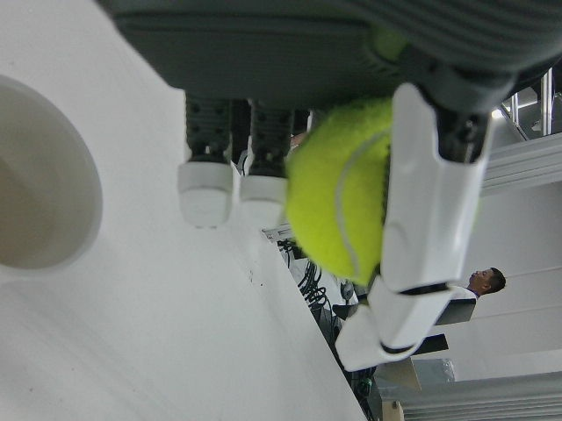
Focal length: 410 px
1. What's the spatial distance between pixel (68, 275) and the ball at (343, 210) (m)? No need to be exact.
0.26
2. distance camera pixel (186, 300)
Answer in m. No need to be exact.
0.44
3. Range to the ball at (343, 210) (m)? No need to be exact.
0.11
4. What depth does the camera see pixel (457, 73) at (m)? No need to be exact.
0.07
